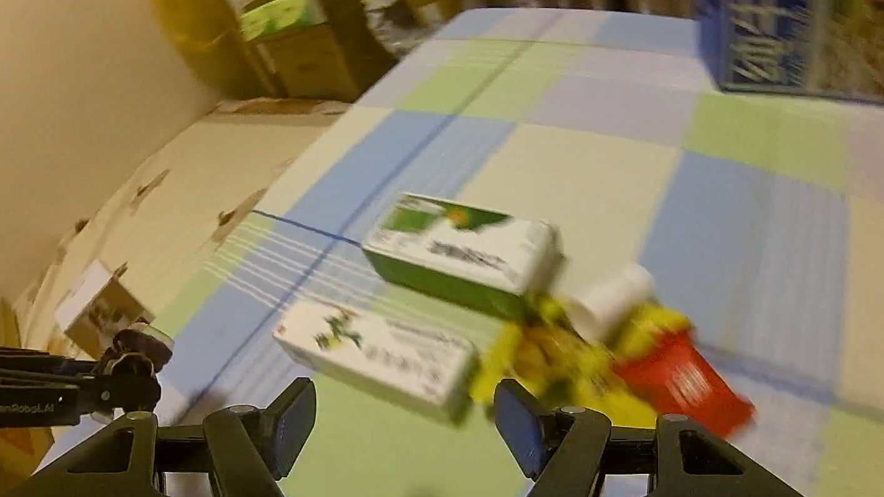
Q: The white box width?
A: ~0.043 m
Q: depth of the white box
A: ~0.252 m
